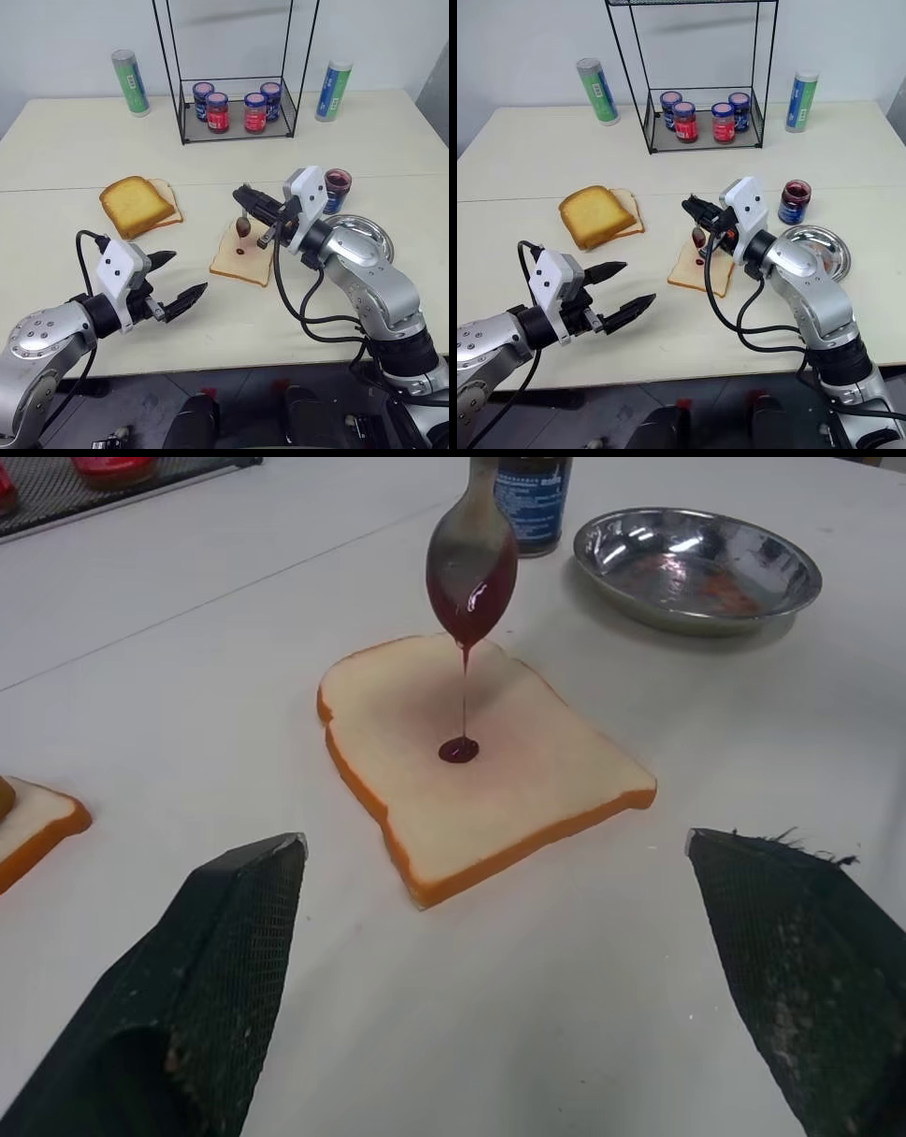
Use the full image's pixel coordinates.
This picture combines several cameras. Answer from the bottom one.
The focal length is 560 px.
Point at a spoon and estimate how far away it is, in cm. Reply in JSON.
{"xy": [472, 564], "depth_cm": 16.3}
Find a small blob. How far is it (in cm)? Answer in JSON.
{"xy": [458, 752], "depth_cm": 22.8}
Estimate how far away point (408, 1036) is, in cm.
16.1
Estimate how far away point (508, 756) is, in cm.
22.7
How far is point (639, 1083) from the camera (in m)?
0.149
